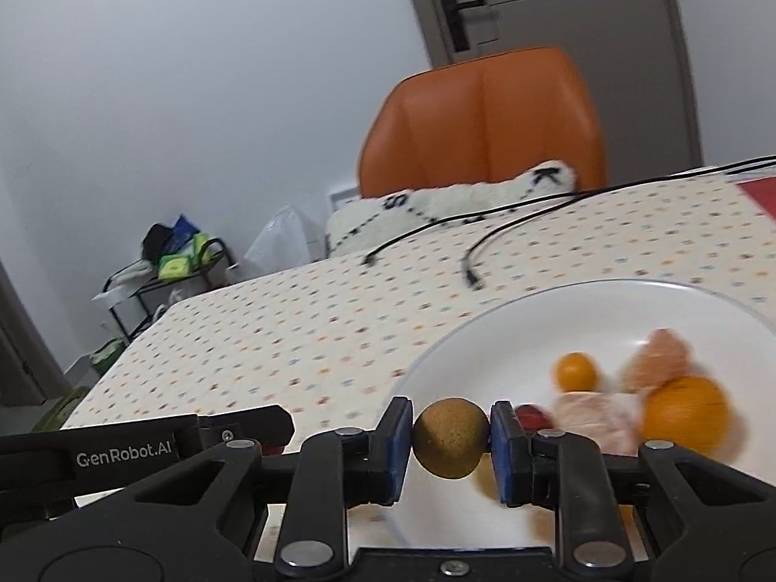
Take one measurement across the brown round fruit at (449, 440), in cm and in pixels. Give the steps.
Real size: about 2.2 cm
Edges: (447, 479), (452, 398)
Size in the image = sqrt((452 - 447)^2 + (479 - 398)^2) = 81 px
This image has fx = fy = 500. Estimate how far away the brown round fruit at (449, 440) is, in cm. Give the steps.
Distance from the camera = focal length * real size / size in the image = 500 * 2.2 / 81 = 13.6 cm
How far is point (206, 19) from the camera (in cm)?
146.9
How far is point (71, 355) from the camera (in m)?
2.217
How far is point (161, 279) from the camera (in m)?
1.710
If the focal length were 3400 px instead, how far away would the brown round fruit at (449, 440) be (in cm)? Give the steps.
Distance from the camera = focal length * real size / size in the image = 3400 * 2.2 / 81 = 92.3 cm
